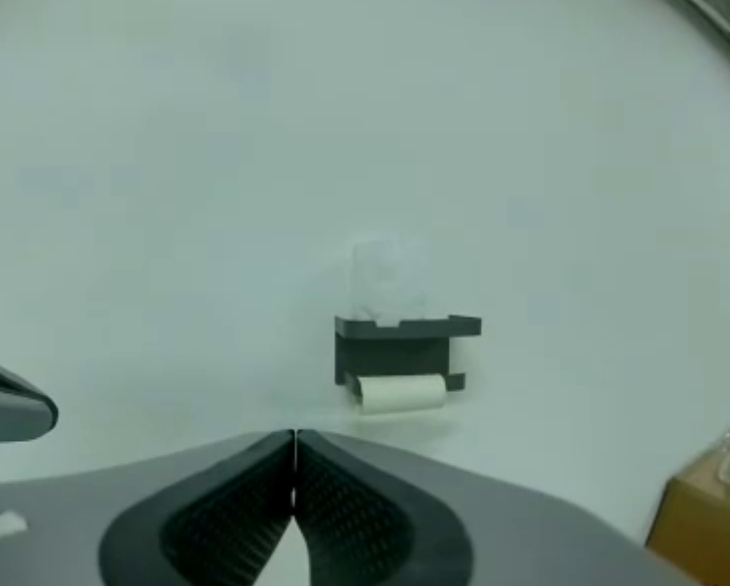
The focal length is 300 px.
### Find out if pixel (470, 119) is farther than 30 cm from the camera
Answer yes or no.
Yes

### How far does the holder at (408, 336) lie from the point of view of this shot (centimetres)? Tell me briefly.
Looking through the camera, the holder at (408, 336) is about 34.0 cm away.

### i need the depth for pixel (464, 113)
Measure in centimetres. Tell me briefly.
Seen from the camera, pixel (464, 113) lies at a depth of 44.2 cm.

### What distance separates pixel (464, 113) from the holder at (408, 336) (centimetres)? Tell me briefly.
A straight line from pixel (464, 113) to the holder at (408, 336) would be 36.3 cm long.

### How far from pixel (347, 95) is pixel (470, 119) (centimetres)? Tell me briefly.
In the real scene, pixel (470, 119) and pixel (347, 95) are separated by 19.6 cm, point to point.

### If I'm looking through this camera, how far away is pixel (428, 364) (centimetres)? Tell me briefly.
The z-distance from the camera to pixel (428, 364) is 40.9 cm.

